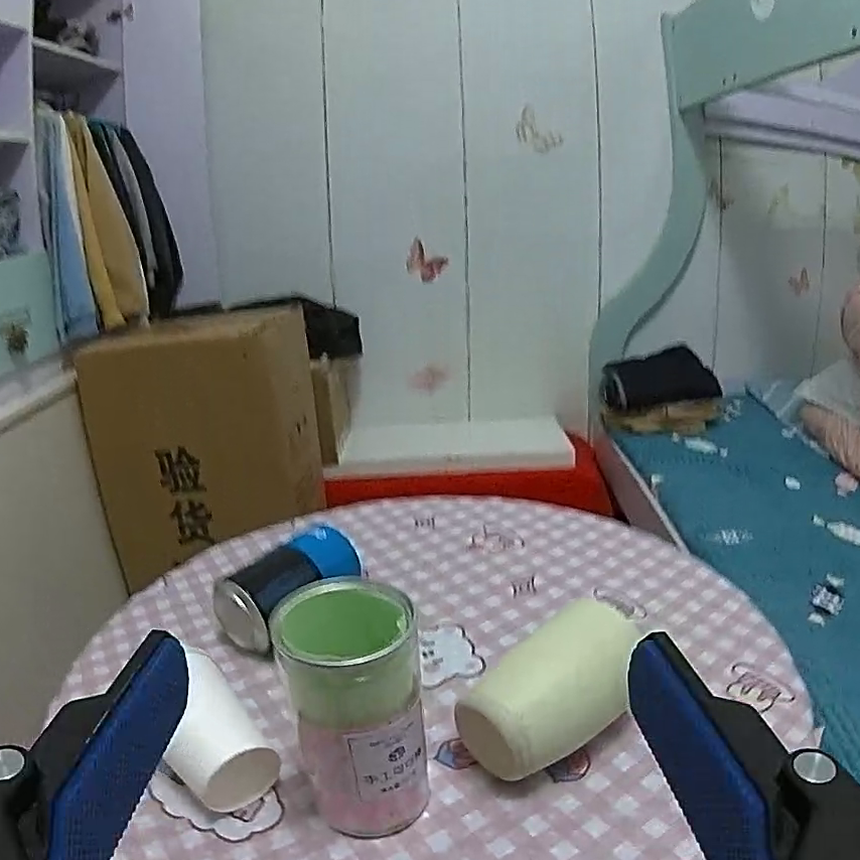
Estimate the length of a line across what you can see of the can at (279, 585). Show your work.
Physical size ~ 12.3 cm
Endpoints: (224, 633), (341, 533)
Size in the image = sqrt((341 - 224)**2 + (633 - 533)**2) = 154 px
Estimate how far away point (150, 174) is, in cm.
149.6
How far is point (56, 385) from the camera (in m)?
1.15
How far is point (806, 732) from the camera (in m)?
0.32
